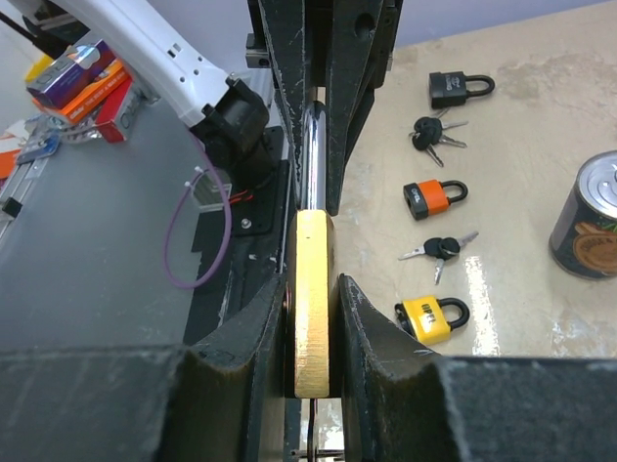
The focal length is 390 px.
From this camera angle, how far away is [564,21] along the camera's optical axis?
57.5 cm

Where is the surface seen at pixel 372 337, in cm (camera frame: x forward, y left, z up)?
(8.5, -1.4, -2.4)

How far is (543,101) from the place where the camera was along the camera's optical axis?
506mm

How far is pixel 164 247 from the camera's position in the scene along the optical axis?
0.546 meters

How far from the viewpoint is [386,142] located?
21.42 inches

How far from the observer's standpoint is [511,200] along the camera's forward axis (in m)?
0.441

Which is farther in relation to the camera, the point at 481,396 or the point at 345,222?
the point at 345,222

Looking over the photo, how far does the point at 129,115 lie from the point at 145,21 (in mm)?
377

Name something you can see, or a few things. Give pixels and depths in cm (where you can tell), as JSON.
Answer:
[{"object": "can", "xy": [595, 217], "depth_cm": 30.3}, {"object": "thin key ring", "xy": [330, 450]}, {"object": "black padlock", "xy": [460, 87], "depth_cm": 52.8}]

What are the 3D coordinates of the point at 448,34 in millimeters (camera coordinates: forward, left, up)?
(648, -238, 334)

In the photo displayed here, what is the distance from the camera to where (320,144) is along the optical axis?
0.151 meters

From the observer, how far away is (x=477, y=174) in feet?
1.552

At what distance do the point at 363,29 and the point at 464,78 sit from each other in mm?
470

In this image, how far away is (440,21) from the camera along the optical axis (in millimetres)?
635

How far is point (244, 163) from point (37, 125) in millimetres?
563

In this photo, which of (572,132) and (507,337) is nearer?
(507,337)

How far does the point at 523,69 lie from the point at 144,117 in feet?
2.152

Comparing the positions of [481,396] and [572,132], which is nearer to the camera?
[481,396]
